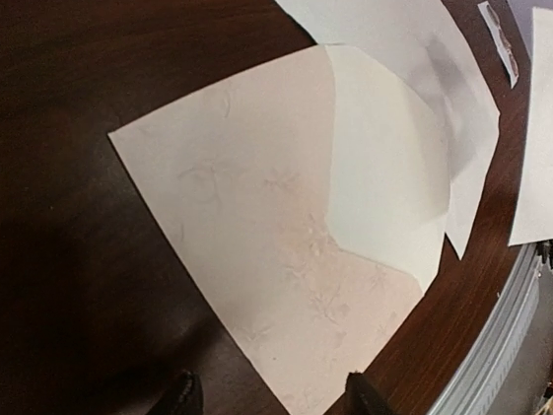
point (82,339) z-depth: 0.09 meters
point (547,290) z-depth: 0.41 meters
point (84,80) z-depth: 0.10 meters
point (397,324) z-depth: 0.18 meters
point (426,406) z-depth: 0.20 meters
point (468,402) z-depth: 0.24 meters
